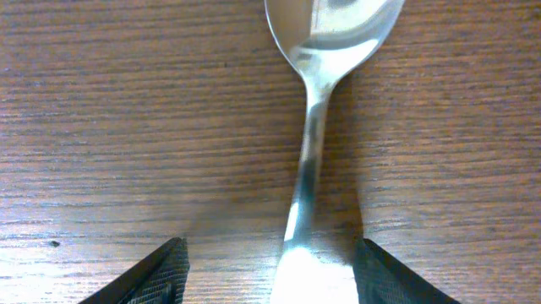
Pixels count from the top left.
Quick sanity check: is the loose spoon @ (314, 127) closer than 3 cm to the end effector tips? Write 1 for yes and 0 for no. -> 0
